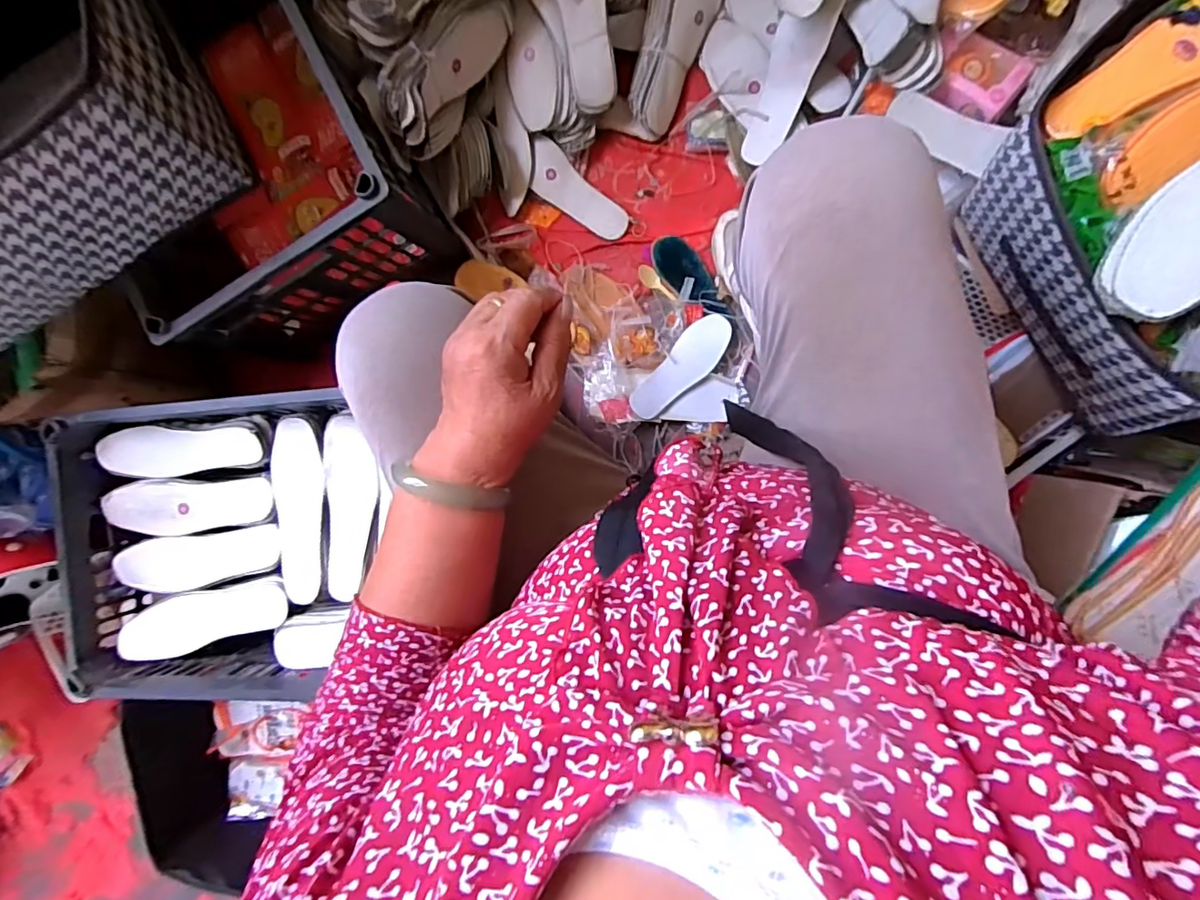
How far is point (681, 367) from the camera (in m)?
0.775
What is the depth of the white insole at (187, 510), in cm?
73.1
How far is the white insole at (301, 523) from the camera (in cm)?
68.3
